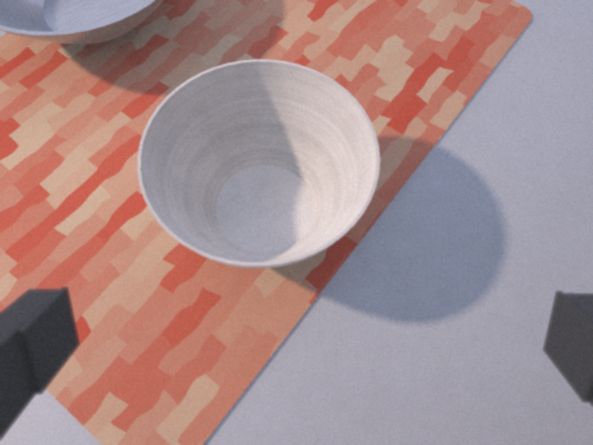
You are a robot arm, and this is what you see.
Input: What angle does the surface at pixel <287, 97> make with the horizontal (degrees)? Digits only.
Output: 67
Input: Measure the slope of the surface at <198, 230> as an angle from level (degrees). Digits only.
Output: 62
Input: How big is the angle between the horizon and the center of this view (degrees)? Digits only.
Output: 66
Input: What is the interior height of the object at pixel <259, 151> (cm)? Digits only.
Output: 6.1
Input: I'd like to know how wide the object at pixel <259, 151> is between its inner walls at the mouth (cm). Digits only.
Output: 11.5
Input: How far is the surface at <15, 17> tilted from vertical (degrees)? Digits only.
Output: 44
